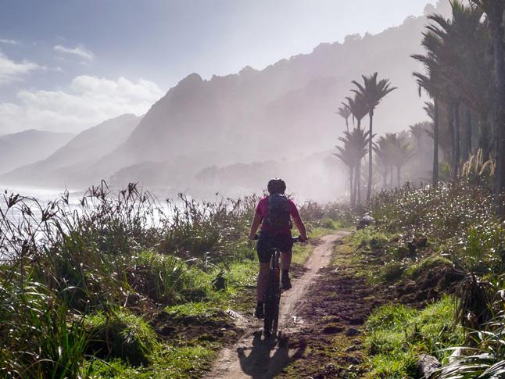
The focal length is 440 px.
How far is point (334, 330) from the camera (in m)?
6.05
